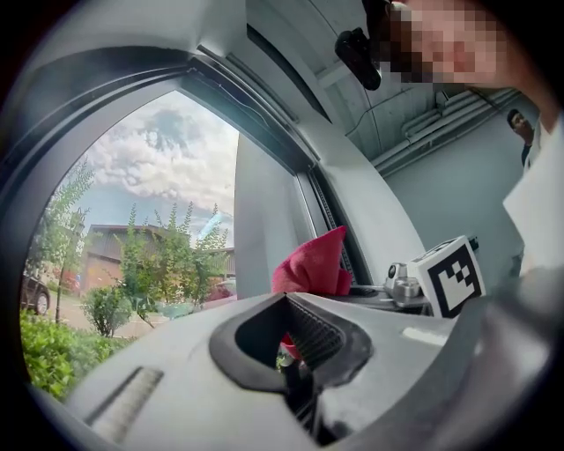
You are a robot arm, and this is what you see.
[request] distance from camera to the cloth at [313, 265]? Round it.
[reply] 14 cm
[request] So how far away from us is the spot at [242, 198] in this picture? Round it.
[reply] 123 cm
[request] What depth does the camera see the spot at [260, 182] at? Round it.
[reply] 109 cm
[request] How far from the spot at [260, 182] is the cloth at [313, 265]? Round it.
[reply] 106 cm
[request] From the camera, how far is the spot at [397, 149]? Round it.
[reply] 132 cm
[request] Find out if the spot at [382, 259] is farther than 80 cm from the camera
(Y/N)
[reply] N
